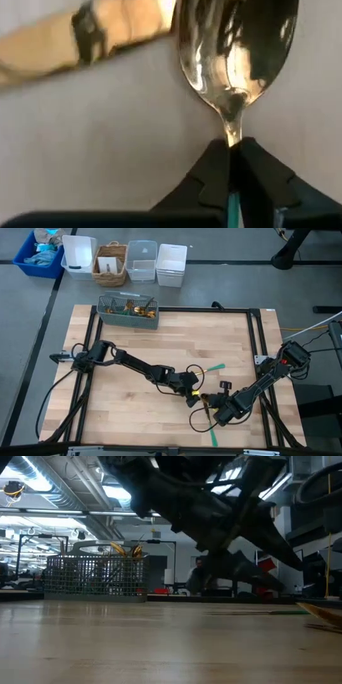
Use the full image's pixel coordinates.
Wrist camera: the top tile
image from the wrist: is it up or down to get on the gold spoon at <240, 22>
Up.
